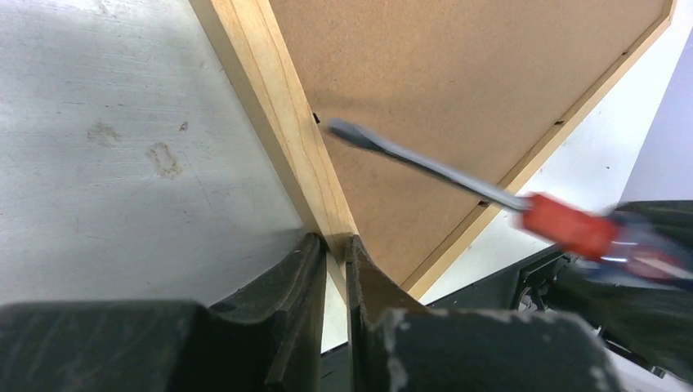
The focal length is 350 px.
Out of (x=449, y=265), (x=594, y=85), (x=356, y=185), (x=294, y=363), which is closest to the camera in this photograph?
(x=294, y=363)

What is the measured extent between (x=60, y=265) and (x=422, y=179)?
0.501 ft

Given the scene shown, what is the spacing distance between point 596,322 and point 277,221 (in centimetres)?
39.1

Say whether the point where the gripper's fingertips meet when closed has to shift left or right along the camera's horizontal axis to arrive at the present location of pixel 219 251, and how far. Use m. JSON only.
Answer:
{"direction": "left", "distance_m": 0.040}

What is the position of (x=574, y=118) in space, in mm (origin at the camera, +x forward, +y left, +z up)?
(268, -176, 63)

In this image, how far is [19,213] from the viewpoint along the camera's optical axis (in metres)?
0.086

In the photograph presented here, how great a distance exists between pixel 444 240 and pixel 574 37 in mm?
161

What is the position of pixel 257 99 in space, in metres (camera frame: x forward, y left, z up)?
(0.107, 0.026, 0.031)

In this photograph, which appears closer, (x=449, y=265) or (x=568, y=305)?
(x=449, y=265)

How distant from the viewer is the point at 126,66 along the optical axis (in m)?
0.089

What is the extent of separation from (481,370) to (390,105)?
0.133 meters

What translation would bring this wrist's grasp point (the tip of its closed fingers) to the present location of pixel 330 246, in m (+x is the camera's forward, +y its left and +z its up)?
(-0.005, 0.001, -0.002)

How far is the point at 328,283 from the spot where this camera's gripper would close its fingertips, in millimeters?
31

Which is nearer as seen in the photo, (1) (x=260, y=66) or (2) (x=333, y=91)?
(1) (x=260, y=66)

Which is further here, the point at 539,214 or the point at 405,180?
the point at 405,180

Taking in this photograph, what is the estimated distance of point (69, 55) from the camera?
8.1cm

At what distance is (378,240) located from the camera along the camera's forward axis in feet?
0.599

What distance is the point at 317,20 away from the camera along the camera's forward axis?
4.57 inches

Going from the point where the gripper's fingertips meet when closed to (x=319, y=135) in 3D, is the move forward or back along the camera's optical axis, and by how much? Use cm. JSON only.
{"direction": "back", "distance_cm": 2.5}

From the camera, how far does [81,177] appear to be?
3.60 inches

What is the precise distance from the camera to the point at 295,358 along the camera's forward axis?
0.256 ft

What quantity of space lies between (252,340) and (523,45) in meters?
0.215

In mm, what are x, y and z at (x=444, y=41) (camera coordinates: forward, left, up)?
(156, -44, 70)

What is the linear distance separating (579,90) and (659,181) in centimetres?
42.9

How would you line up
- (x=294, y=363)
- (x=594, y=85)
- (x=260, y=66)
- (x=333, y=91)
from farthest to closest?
(x=594, y=85) → (x=333, y=91) → (x=260, y=66) → (x=294, y=363)

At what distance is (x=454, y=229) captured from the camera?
230 millimetres

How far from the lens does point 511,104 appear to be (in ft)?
0.701
